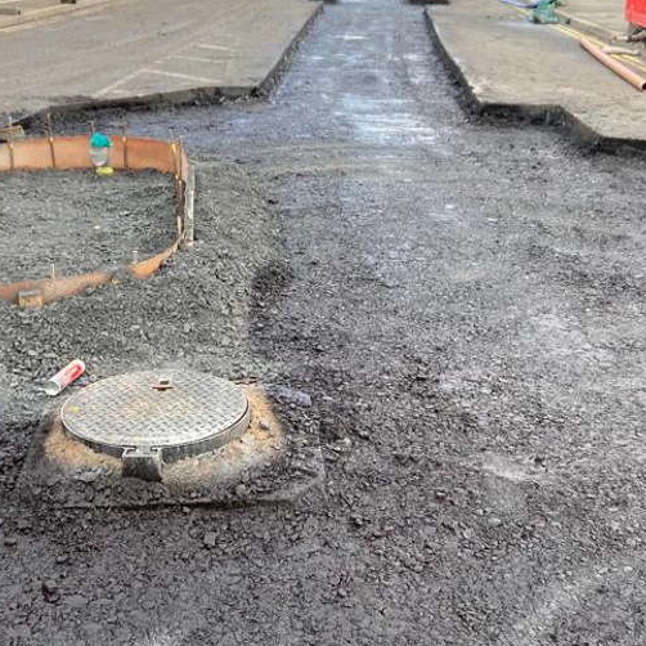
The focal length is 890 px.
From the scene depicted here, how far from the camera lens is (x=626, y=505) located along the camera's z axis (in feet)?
11.9

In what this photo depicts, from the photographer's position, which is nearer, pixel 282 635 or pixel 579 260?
pixel 282 635

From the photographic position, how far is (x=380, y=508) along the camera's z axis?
3.55 metres

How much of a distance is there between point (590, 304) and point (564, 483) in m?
2.25

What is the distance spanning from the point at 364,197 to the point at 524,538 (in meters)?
4.99

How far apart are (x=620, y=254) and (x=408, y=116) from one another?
565cm

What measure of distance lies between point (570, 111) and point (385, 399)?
820cm

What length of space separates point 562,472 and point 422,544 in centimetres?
84

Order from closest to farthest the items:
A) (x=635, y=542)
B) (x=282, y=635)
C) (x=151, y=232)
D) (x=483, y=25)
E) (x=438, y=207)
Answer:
(x=282, y=635), (x=635, y=542), (x=151, y=232), (x=438, y=207), (x=483, y=25)

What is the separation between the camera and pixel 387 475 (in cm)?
379

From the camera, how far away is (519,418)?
169 inches

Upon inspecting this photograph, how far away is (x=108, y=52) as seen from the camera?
16.1 meters

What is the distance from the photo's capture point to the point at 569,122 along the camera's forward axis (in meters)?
11.2

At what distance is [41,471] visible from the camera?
3.62 m

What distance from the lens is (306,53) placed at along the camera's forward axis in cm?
1739

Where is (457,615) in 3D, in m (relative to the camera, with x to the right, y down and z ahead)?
(0.45, 0.98, 2.98)

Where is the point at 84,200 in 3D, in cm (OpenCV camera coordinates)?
(-199, -103, 737)

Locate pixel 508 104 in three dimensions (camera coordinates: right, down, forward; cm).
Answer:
(246, -289, 1178)

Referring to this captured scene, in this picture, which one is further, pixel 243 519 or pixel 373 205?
pixel 373 205

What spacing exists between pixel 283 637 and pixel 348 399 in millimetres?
1712

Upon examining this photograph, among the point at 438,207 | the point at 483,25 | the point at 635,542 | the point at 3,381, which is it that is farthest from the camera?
the point at 483,25

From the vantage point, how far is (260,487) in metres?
3.59

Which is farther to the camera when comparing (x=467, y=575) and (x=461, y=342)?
(x=461, y=342)
